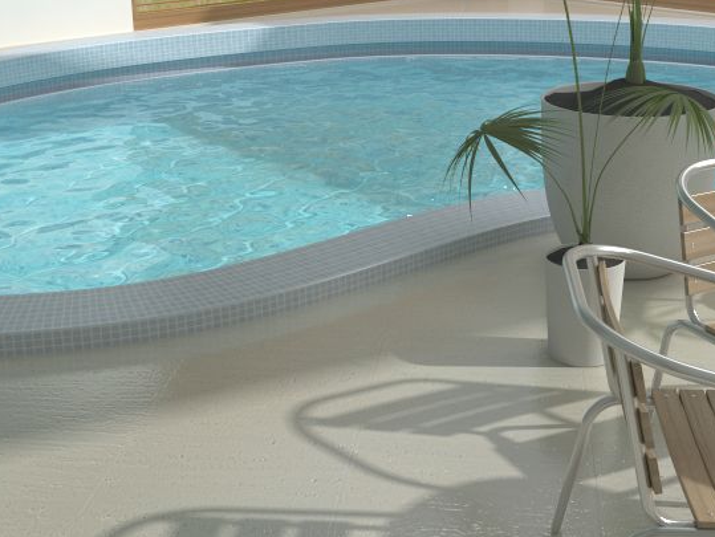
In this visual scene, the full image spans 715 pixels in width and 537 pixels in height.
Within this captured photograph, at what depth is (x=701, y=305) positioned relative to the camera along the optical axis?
4.08 metres

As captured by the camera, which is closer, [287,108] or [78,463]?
[78,463]

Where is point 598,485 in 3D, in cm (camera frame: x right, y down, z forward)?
(60, 54, 299)

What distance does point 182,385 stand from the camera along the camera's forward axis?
11.8ft

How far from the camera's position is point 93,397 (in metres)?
3.53

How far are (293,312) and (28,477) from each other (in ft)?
4.13

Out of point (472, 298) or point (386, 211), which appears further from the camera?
point (386, 211)

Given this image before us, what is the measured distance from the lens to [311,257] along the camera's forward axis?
4.40m

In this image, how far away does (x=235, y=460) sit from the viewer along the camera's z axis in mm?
3155

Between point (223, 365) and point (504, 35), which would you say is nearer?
point (223, 365)

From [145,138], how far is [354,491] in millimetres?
5091

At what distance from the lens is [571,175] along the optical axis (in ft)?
13.7

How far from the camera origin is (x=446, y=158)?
7035 millimetres

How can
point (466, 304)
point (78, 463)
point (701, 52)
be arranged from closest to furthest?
1. point (78, 463)
2. point (466, 304)
3. point (701, 52)

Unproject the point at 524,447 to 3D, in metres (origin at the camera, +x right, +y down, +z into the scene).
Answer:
(0.45, 0.48, 3.18)

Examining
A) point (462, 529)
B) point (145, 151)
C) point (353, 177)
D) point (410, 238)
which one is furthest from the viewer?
point (145, 151)

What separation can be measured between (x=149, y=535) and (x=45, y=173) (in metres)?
4.47

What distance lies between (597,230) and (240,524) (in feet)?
6.26

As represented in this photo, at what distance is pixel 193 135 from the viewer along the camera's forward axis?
25.4 feet

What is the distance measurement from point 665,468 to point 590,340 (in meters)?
0.62

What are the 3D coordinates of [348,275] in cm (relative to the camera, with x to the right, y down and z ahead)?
(-3, 2, 425)

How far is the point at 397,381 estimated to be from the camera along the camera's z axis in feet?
11.8

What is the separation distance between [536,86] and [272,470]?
21.0 feet
